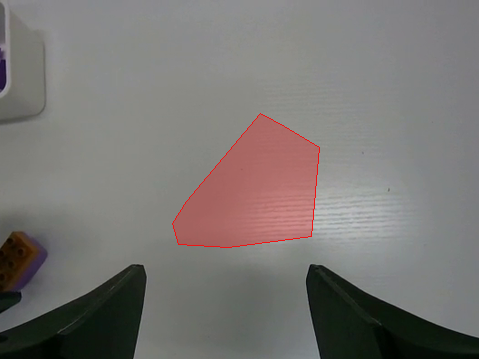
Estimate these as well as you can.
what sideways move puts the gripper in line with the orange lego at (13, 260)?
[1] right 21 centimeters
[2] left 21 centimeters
2
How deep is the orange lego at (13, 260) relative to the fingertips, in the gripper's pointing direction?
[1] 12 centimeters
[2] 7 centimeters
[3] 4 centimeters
1
